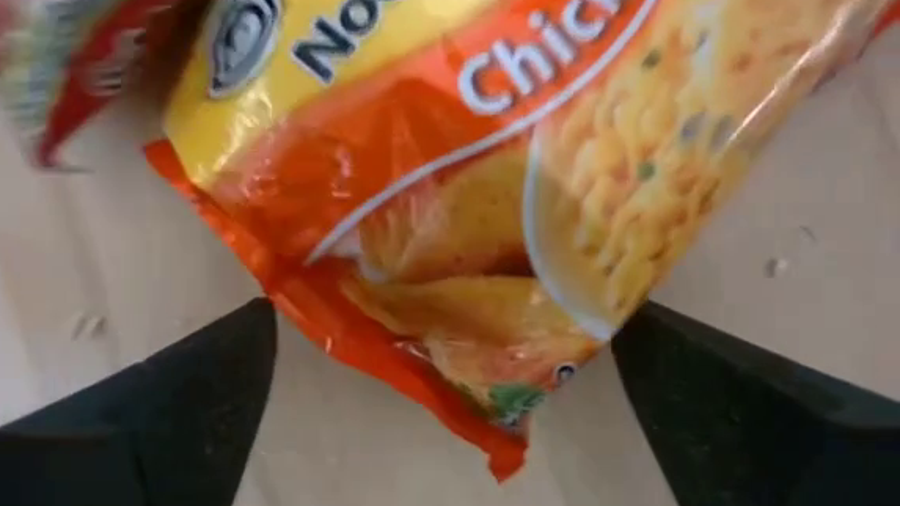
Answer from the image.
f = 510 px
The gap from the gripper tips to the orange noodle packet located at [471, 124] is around 5.2 centimeters.
